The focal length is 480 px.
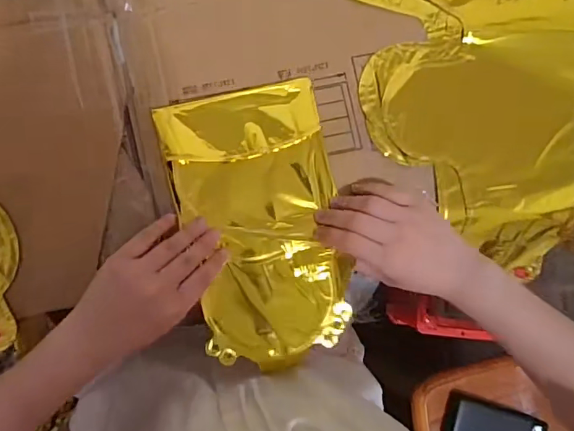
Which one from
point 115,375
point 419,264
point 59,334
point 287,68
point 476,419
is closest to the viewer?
point 59,334

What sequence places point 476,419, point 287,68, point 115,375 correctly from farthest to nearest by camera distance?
1. point 476,419
2. point 115,375
3. point 287,68

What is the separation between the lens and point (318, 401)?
0.40m

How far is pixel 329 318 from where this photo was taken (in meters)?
0.43

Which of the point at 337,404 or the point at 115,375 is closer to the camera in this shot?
the point at 337,404

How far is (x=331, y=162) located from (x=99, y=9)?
0.820 feet

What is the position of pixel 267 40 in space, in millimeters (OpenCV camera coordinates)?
(-19, -161, 444)

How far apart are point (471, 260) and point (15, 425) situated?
39.4cm

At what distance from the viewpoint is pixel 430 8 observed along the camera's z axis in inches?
18.34

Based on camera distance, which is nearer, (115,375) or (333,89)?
(333,89)

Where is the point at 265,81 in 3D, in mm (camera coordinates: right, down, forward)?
(-20, -123, 441)

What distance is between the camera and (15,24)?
40.9 cm

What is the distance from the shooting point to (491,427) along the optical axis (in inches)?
29.59

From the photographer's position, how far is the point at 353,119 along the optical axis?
0.45m

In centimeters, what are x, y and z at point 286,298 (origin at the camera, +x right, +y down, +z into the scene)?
(-0.1, 7.4, 42.8)

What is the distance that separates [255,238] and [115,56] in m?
0.20

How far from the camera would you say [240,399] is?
396 millimetres

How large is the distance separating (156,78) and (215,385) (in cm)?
27.9

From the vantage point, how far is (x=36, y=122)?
40.6cm

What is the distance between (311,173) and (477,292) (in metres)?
0.18

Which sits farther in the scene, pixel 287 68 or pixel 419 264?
pixel 287 68

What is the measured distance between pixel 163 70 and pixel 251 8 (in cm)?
10.0

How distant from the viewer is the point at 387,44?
45.7 cm
